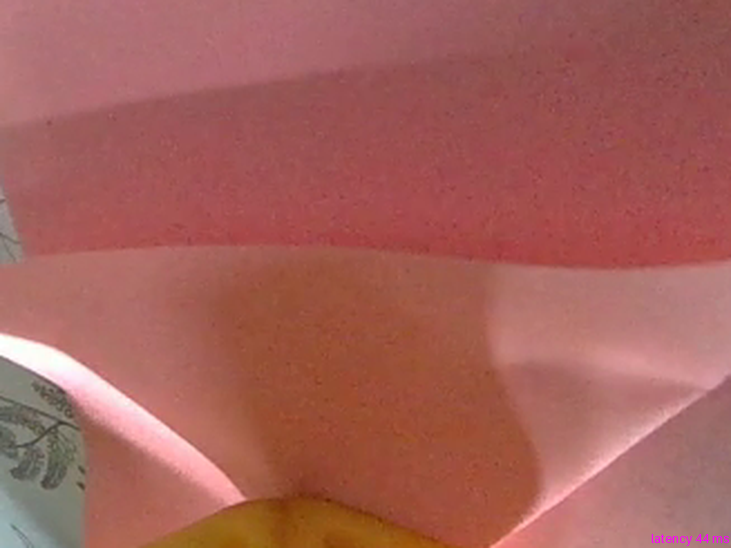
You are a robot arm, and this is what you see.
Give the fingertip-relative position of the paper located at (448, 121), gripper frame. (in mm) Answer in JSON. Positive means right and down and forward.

{"right_mm": 11, "down_mm": -51, "forward_mm": -9}

